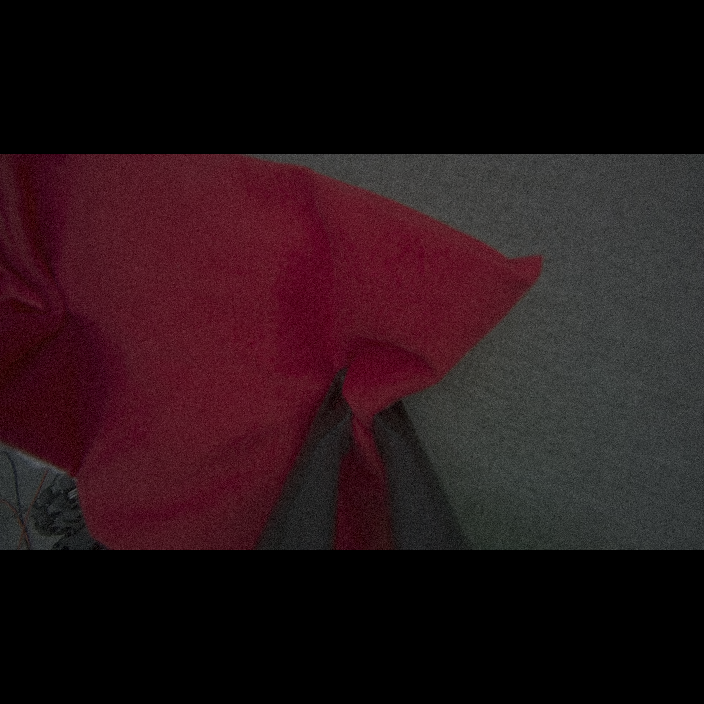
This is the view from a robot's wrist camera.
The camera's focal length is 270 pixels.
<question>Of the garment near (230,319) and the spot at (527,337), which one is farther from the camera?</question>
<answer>the garment near (230,319)</answer>
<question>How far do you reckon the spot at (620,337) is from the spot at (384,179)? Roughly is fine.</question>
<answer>about 4 in</answer>
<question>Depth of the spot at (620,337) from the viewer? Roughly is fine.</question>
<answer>about 3 in</answer>
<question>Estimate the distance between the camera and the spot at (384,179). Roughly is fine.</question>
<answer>about 4 in</answer>
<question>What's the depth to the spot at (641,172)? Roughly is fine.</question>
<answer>about 3 in</answer>
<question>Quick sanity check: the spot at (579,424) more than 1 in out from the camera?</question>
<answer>yes</answer>
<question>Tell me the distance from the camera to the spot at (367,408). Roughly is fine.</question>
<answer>about 3 in</answer>
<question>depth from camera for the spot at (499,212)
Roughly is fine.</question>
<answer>about 3 in</answer>
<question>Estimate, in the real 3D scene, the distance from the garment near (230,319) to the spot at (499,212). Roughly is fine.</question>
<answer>about 4 in</answer>
